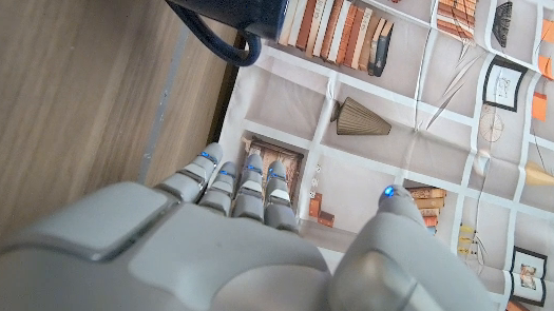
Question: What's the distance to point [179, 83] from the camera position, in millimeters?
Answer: About 283 mm from the camera.

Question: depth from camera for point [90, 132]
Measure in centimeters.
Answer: The depth is 16.5 cm.

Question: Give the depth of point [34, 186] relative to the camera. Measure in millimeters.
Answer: Roughly 135 mm from the viewpoint.

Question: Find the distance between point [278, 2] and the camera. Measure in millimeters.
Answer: 130 mm, roughly.

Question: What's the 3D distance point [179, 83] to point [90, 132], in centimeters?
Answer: Roughly 13.4 cm in a straight line.

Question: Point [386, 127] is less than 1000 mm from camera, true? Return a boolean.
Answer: True

